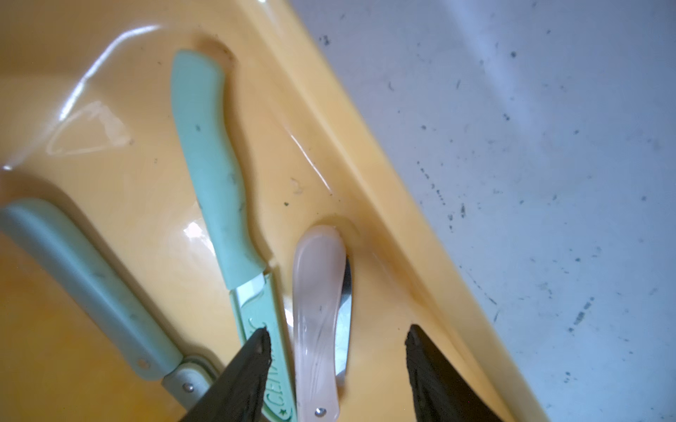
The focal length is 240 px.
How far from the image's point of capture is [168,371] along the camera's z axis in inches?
4.49

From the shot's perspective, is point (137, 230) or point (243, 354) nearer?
point (243, 354)

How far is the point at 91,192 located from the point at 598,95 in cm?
21.3

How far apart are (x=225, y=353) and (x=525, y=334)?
152 mm

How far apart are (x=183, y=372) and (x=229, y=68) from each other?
131 millimetres

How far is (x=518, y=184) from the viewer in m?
0.102

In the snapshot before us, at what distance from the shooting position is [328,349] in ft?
0.357

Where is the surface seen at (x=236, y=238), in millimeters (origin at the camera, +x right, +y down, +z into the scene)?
(-41, 12, 99)

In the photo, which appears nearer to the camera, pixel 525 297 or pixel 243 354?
pixel 243 354

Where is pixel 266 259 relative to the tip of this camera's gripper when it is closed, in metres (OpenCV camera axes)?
(-0.032, -0.028, 0.014)

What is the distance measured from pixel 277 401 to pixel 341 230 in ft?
0.292

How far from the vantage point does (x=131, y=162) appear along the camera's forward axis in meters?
0.099

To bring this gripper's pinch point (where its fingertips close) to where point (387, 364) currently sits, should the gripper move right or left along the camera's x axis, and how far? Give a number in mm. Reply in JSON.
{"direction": "right", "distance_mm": 26}

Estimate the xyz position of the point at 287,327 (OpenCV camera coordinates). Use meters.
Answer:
(-0.023, 0.055, 0.115)

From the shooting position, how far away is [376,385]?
12.4cm

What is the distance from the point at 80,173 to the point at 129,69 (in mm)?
47

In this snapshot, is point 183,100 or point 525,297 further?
point 525,297

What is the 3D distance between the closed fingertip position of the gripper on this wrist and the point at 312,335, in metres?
0.015

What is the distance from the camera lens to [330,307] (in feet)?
0.338

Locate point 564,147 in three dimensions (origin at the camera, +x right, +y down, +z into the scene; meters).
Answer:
(0.096, -0.023, 0.098)

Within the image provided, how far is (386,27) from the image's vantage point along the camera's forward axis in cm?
9.0

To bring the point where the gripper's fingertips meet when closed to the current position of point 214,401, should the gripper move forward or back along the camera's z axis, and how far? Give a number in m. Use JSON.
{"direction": "back", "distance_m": 0.034}

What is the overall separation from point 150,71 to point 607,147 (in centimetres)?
18.8

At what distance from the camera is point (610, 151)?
98 millimetres

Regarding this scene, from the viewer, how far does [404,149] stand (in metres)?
0.100
